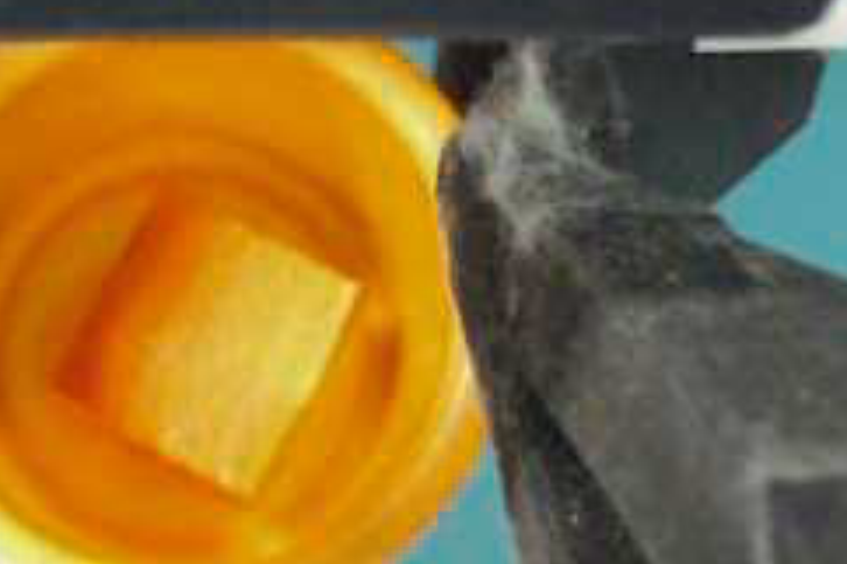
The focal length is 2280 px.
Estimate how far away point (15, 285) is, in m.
0.227
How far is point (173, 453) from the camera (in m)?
0.217
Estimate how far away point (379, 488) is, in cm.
20.8
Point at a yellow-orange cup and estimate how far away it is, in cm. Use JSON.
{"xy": [211, 411], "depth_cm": 21.7}
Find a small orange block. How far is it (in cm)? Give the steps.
Location: (218, 324)
Opposite edges: (154, 449), (260, 236)
Size in pixels = √((260 - 154)² + (449 - 236)²) = 238 px
Physical size ≈ 2.3 cm
Distance = focal length × physical size / size in pixels = 2280 × 2.3 / 238 = 22.0 cm
